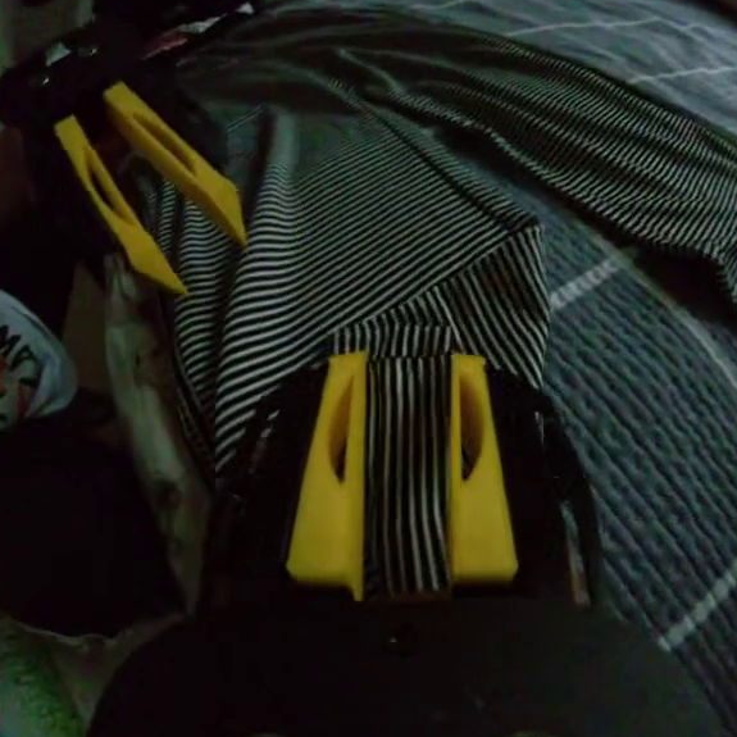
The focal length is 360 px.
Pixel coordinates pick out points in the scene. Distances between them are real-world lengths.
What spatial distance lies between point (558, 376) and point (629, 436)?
70mm

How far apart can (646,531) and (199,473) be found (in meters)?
0.340

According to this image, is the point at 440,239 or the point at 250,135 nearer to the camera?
the point at 440,239

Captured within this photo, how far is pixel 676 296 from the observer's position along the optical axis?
0.787 ft

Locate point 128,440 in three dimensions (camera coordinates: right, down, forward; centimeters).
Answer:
(-22.4, 6.5, 29.4)

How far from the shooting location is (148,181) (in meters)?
0.388

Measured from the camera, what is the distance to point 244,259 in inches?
12.35

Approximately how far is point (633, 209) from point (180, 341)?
46.3 cm

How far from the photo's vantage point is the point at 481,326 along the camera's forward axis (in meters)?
0.256

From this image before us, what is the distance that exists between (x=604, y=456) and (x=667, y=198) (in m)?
0.319

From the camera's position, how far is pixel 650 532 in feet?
0.593

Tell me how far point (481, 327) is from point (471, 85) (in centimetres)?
41.6

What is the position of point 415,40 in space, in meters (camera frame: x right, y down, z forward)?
(0.065, -0.613, 0.504)

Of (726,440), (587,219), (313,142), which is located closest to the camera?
(726,440)

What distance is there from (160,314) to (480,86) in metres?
0.510

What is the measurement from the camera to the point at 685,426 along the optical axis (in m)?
0.199

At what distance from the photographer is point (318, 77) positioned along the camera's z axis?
47.1 cm

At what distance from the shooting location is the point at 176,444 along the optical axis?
288mm

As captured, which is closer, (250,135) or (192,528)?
(192,528)

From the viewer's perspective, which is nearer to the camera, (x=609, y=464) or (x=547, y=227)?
(x=609, y=464)

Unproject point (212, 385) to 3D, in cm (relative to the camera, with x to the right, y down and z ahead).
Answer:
(-12.6, 1.3, 27.7)

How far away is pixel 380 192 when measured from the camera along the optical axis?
338 millimetres

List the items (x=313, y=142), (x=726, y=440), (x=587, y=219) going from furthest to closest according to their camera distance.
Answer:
(x=313, y=142) > (x=587, y=219) > (x=726, y=440)
